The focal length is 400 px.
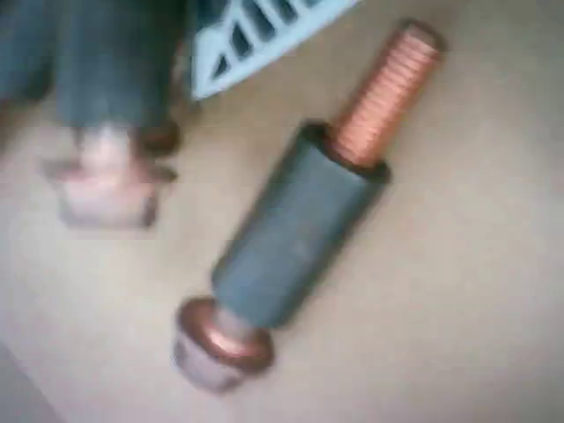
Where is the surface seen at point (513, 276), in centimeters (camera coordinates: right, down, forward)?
(6.3, 1.9, 10.7)

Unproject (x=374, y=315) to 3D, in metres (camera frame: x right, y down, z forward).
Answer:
(0.029, 0.033, 0.119)

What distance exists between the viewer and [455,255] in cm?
11.1

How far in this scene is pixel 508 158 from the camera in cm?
10.5

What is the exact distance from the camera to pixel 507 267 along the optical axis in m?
0.107

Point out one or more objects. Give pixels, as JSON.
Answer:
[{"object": "dark sleeve", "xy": [294, 233]}]

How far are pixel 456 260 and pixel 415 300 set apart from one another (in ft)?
0.052

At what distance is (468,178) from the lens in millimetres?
108

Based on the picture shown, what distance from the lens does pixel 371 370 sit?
4.77 inches

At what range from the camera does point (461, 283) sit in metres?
0.111

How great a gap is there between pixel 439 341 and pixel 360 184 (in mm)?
54

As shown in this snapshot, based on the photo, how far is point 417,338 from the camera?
11.6cm

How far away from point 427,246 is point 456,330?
2.4cm

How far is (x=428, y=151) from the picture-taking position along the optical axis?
0.364 feet
